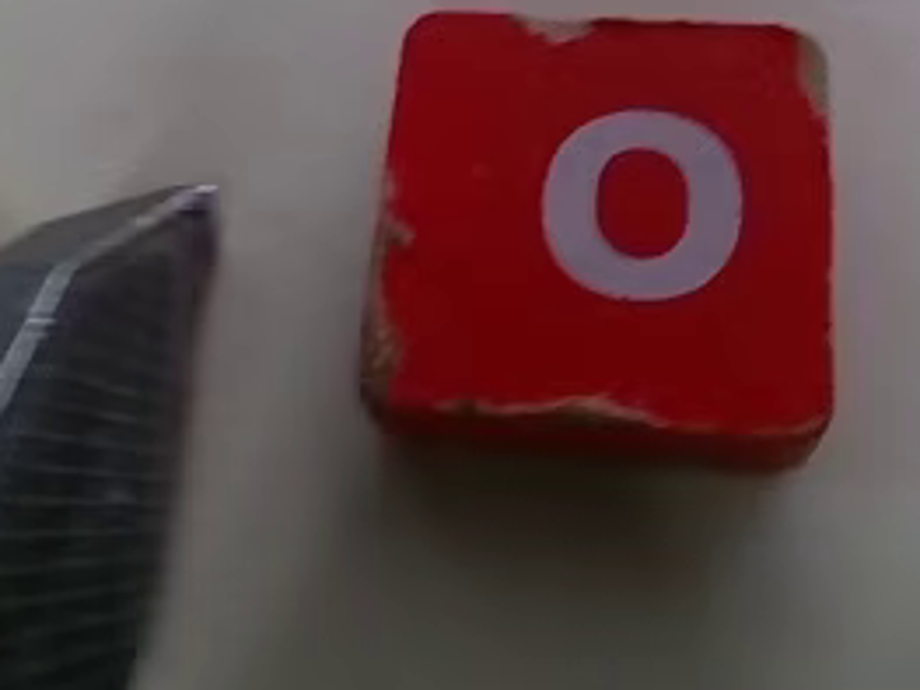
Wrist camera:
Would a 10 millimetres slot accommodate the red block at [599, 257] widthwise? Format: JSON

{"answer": false}

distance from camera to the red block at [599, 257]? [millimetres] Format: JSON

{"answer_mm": 89}

